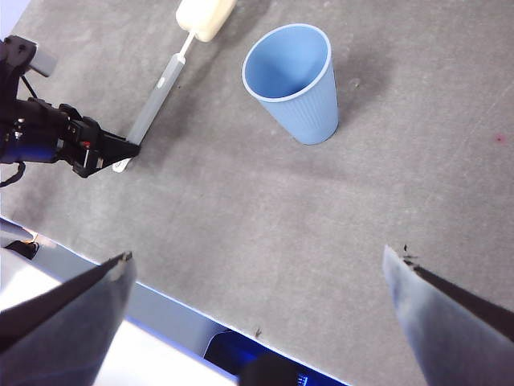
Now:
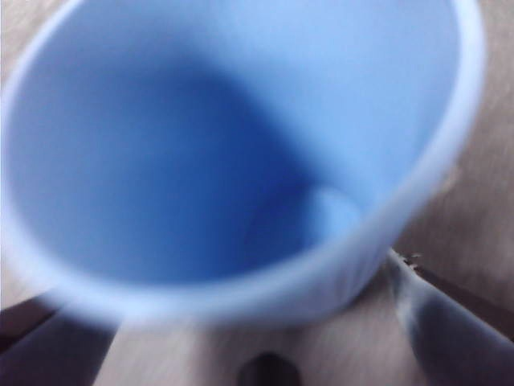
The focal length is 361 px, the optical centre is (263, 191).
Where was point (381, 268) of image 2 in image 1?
[341, 118]
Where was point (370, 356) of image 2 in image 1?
[344, 144]
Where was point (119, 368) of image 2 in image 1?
[261, 183]
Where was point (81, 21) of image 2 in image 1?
[248, 62]
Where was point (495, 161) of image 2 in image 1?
[370, 71]
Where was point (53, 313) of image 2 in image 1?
on the gripper
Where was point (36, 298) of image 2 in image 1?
on the gripper
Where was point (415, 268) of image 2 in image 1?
on the gripper
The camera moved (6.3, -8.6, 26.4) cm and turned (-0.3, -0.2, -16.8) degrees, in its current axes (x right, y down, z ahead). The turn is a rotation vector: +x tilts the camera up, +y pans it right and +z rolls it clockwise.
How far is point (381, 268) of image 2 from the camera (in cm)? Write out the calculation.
Match in image 1: (341, 118)
Lens distortion: small
Without the rotation = (341, 118) rotated by (0.3, 0.2, 16.8) degrees = (360, 142)
Parallax in y = 142 − 268 = -126 px
Pixels from centre = 142 − 191 = -49 px
Depth = (focal length × move down − pixels from centre × move ahead) ÷ parallax = (361 × (-8.6) − (-49) × 26.4) ÷ (-126) = (-3104.6 − (-1293.6)) ÷ (-126) = -1811 ÷ (-126) = 14.4 cm
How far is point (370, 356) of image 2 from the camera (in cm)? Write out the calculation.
Match in image 1: (344, 144)
Lens distortion: small
Without the rotation = (344, 144) rotated by (0.3, 0.2, 16.8) degrees = (356, 168)
Parallax in y = 168 − 356 = -188 px
Pixels from centre = 168 − 191 = -23 px
Depth = (focal length × move down − pixels from centre × move ahead) ÷ parallax = (361 × (-8.6) − (-23) × 26.4) ÷ (-188) = (-3104.6 − (-607.2)) ÷ (-188) = -2497.4 ÷ (-188) = 13.3 cm
